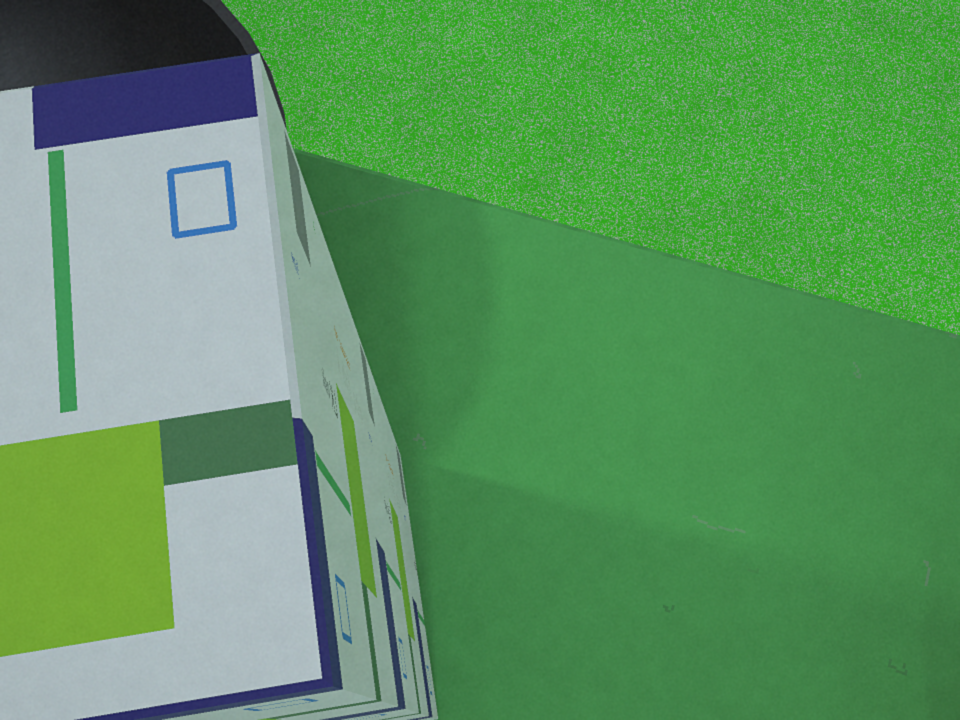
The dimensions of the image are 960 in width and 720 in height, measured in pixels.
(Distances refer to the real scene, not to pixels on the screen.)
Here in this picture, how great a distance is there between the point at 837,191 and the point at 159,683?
119.2cm

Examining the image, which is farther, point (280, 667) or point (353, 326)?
point (353, 326)

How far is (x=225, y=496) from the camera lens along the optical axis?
10.8cm

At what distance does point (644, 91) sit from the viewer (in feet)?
4.088

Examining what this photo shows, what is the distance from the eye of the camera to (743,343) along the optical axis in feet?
1.013

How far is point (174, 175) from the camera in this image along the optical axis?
11.8 cm

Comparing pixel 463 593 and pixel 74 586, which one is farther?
pixel 463 593

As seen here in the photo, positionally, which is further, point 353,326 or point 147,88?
point 353,326

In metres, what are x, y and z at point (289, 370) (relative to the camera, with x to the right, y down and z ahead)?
(-0.018, 0.001, 0.112)

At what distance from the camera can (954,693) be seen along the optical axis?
0.918 feet

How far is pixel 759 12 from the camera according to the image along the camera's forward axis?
1275 mm

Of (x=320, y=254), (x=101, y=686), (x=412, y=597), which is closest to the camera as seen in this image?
(x=101, y=686)

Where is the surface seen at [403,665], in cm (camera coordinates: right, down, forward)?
(-1.3, 5.1, 19.3)

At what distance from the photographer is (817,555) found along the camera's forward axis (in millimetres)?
291

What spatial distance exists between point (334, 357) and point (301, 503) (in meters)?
0.050

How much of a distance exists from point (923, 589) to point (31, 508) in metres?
0.240

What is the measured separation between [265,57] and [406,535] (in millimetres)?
1090

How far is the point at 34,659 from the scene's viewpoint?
104 mm

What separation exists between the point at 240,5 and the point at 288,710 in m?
1.262

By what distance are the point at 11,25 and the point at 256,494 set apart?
24.9 centimetres

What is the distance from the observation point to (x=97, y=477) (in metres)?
0.109

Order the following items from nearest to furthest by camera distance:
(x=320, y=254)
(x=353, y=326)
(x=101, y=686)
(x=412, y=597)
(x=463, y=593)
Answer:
(x=101, y=686)
(x=320, y=254)
(x=353, y=326)
(x=412, y=597)
(x=463, y=593)

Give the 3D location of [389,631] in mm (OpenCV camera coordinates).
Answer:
(-14, 41, 175)
